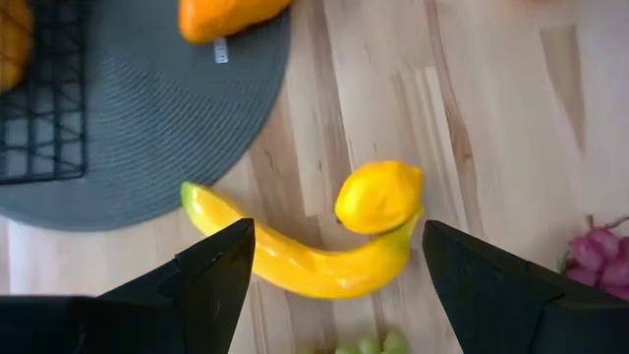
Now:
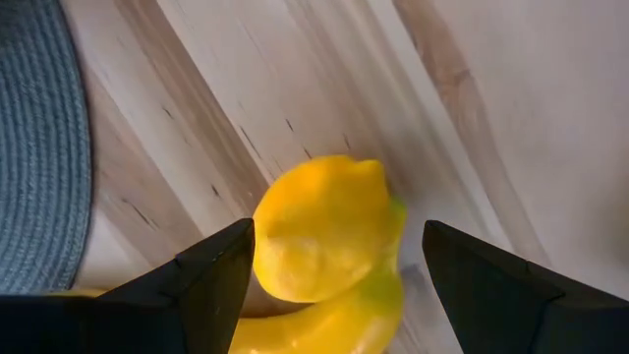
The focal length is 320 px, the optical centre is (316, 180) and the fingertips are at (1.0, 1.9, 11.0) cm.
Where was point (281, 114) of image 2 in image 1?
[372, 139]
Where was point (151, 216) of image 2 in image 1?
[277, 167]
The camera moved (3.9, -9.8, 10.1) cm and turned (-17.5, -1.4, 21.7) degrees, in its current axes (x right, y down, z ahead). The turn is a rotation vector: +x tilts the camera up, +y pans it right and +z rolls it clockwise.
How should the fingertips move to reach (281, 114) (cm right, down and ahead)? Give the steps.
Match in image 1: (372, 139)
Lens distortion: small
Corrected for the turn = (372, 139) rotated by (17.5, 1.4, -21.7) degrees = (345, 12)
Shift in y = 12 - 114 = -102 px
Pixels from centre = 12 - 180 = -168 px
Depth = (focal length * move down - pixels from centre * move ahead) / shift = (320 * (-9.8) - (-168) * 10.1) / (-102) = (-3136 - (-1696.8)) / (-102) = -1439.2 / (-102) = 14.1 cm
Right of the camera = (x - centre x) * depth / focal length = (281 - 316) * 14.1 / 320 = -1.5 cm
Down from the camera = (y - centre y) * depth / focal length = (114 - 180) * 14.1 / 320 = -2.9 cm
Offset = (right, down, depth) - fingertips = (-1.5, -2.9, 14.1) - (1.0, 1.9, 11.0) = (-2.5, -4.8, 3.1) cm
Would closing now pinch that exact spot? no
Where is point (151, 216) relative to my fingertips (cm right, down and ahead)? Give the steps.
Match in image 1: (277, 167)
Lens distortion: small
Corrected for the turn = (277, 167) rotated by (17.5, 1.4, -21.7) degrees = (262, 83)
Shift in y = 83 - 216 = -133 px
Pixels from centre = 83 - 180 = -97 px
Depth = (focal length * move down - pixels from centre * move ahead) / shift = (320 * (-9.8) - (-97) * 10.1) / (-133) = (-3136 - (-979.7)) / (-133) = -2156.3 / (-133) = 16.2 cm
Right of the camera = (x - centre x) * depth / focal length = (151 - 316) * 16.2 / 320 = -8.4 cm
Down from the camera = (y - centre y) * depth / focal length = (216 - 180) * 16.2 / 320 = 1.8 cm
Offset = (right, down, depth) - fingertips = (-8.4, 1.8, 16.2) - (1.0, 1.9, 11.0) = (-9.4, -0.1, 5.2) cm
Would closing now pinch that exact spot? no
